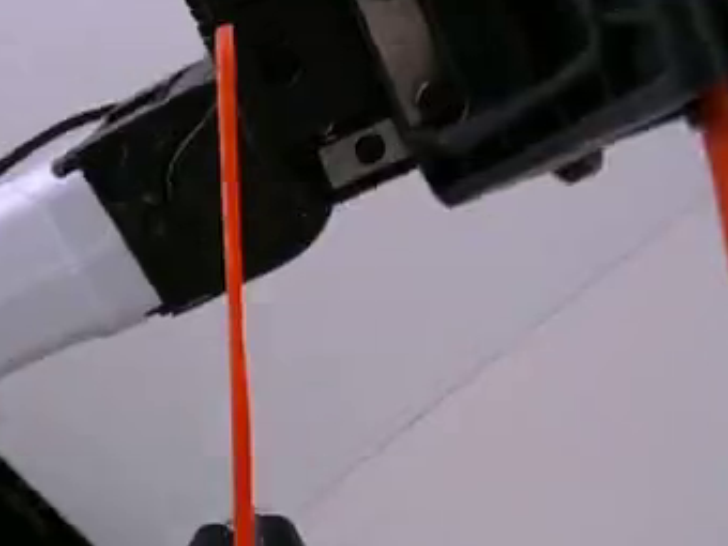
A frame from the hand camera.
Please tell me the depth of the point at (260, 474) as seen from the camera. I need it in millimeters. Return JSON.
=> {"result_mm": 878}
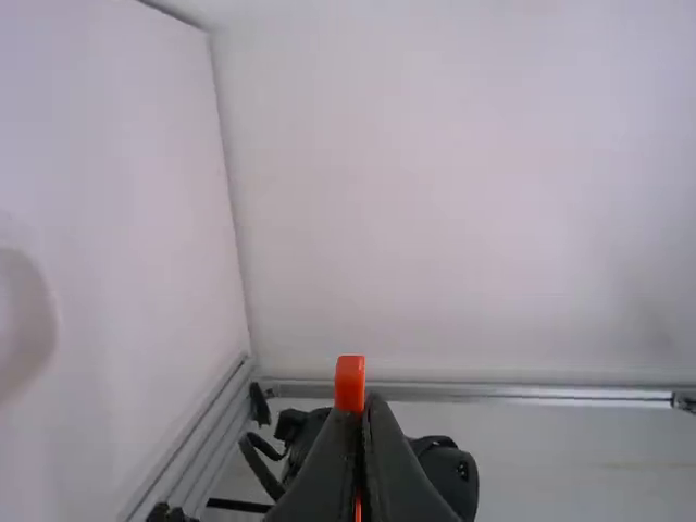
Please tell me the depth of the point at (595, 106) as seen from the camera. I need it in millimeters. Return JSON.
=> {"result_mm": 785}
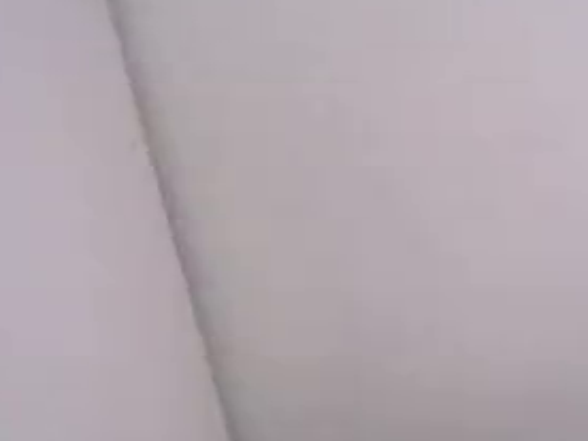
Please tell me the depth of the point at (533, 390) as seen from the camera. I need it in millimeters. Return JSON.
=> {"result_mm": 944}
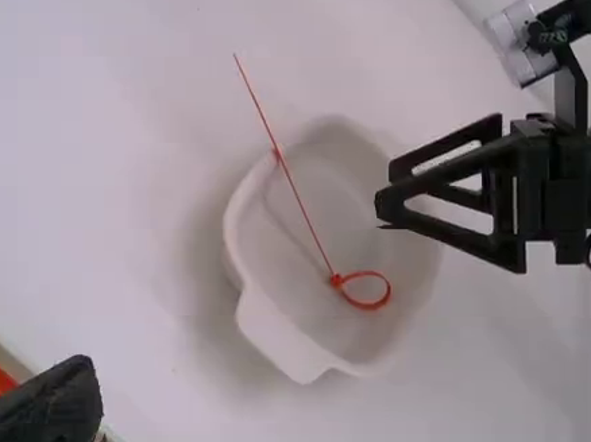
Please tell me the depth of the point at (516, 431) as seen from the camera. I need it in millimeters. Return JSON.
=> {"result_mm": 412}
